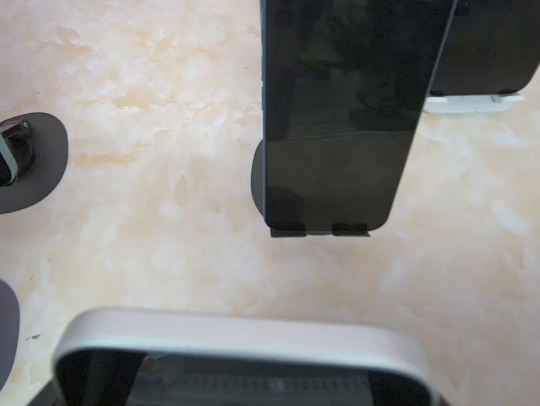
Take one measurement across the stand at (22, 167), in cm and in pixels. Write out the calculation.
Physical span ≈ 8.3 cm
Edge pixels: (2, 213), (46, 114)
Span in the image = sqrt((46 - 2)^2 + (213 - 114)^2) = 108 px
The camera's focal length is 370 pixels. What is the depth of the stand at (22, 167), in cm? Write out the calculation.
Depth = focal length * physical span / span in the image = 370 * 8.3 / 108 = 28.4 cm
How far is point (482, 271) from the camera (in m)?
0.227
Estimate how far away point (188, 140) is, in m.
0.289
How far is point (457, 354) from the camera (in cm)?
20.9
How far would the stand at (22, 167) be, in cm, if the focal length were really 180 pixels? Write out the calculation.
Depth = focal length * physical span / span in the image = 180 * 8.3 / 108 = 13.8 cm
